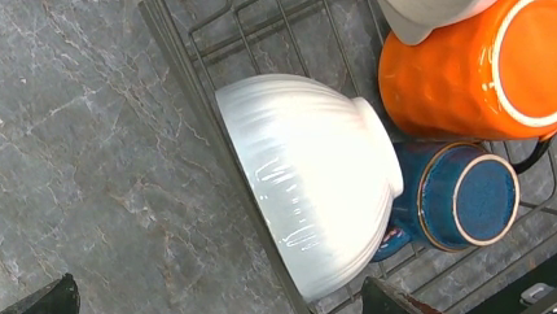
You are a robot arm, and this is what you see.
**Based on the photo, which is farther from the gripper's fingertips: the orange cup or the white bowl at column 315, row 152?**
the orange cup

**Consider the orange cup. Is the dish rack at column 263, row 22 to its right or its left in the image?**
left

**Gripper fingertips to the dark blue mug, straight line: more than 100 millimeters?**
yes

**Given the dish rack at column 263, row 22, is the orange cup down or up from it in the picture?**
down

